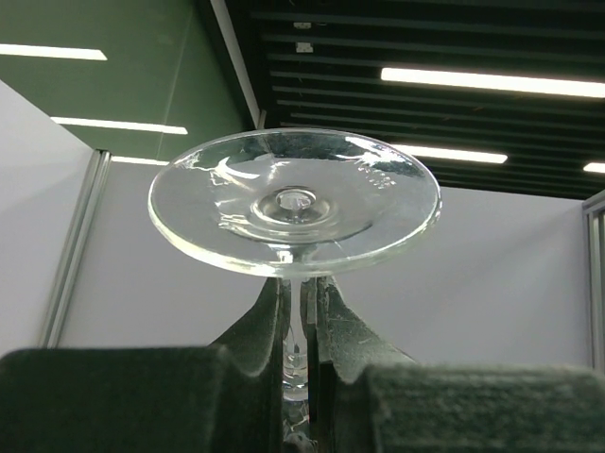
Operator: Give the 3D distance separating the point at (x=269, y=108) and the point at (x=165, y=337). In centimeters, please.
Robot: 239.6
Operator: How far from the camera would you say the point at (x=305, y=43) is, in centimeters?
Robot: 234.0
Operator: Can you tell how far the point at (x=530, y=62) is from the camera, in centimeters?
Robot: 207.1
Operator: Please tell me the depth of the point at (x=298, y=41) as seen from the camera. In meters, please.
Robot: 2.334
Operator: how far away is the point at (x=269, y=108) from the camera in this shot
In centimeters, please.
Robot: 294.6
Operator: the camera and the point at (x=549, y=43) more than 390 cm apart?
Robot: no
